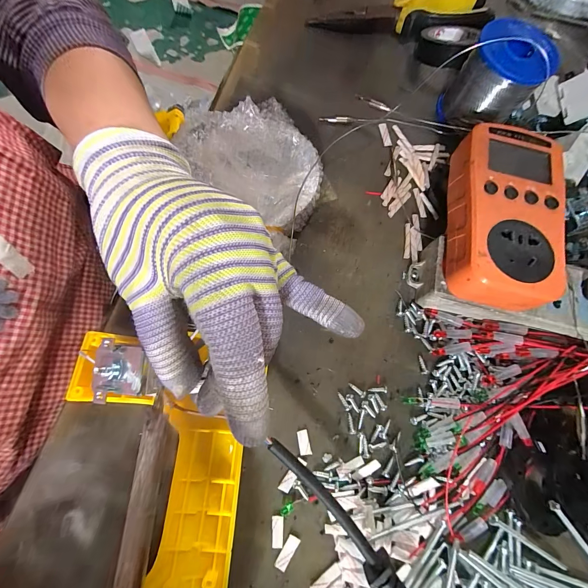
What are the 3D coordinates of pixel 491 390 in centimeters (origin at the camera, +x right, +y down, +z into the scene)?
(14.4, 7.0, 21.4)

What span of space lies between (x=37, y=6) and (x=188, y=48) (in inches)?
55.22

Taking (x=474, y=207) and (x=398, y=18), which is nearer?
(x=474, y=207)

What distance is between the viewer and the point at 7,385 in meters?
0.172

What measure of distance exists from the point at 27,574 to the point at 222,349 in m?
0.210

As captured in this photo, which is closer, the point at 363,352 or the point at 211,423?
the point at 211,423

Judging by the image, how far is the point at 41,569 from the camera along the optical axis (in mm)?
179

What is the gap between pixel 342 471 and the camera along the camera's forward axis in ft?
0.660

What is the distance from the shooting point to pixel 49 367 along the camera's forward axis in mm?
210

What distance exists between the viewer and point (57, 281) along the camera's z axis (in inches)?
7.38

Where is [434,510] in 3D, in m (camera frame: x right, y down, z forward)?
(0.093, 0.143, 0.195)

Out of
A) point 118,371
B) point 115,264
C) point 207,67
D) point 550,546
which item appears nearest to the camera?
point 115,264

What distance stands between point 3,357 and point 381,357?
0.782 ft

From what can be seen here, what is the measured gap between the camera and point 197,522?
169mm

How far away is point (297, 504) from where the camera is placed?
195mm

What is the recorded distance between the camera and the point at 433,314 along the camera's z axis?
23.0cm

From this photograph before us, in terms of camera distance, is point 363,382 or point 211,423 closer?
point 211,423

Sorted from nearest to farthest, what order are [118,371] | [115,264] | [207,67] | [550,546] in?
[115,264] < [118,371] < [550,546] < [207,67]

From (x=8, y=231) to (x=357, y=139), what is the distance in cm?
27.1

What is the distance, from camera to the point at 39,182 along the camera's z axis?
0.178 metres

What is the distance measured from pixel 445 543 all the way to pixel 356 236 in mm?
225

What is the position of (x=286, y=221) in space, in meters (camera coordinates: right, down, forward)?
(-0.006, -0.054, 0.221)

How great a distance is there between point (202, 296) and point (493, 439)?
0.225 meters
